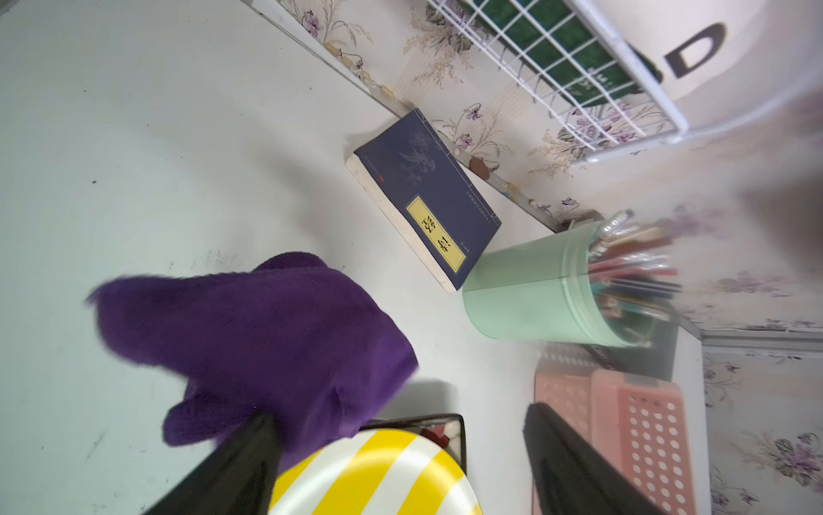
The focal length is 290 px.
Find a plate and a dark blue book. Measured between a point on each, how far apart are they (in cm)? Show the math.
Plate: at (381, 473), depth ~ 25.8 cm
Dark blue book: at (407, 170), depth ~ 34.0 cm
Offset in the image plane ~ 27.6 cm
Depth offset = 34.0 - 25.8 = 8.2 cm
Distance = sqrt(offset in the image plane**2 + depth offset**2) = sqrt(27.6**2 + 8.2**2) = 28.8 cm
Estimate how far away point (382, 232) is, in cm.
32.5
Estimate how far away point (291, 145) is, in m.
0.29
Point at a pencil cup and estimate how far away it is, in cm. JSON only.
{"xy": [527, 288], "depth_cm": 27.3}
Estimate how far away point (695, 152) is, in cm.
34.1
